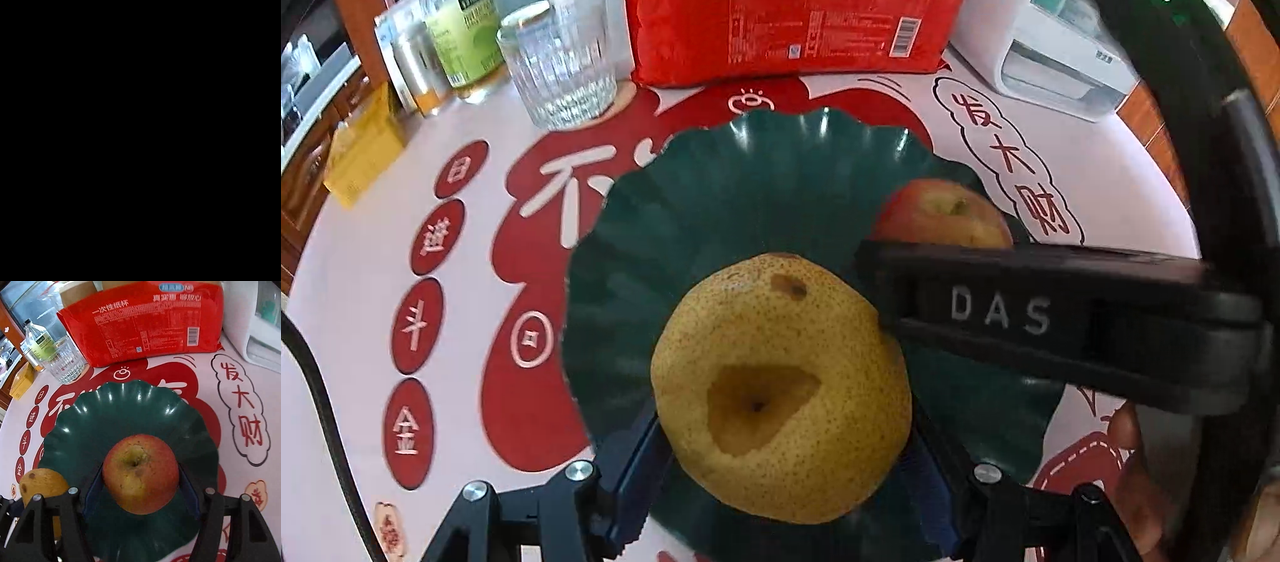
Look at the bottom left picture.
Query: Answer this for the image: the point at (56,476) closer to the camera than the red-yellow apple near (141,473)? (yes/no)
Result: No.
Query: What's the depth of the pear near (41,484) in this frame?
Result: About 3 inches from the camera.
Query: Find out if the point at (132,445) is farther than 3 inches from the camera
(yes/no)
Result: Yes.
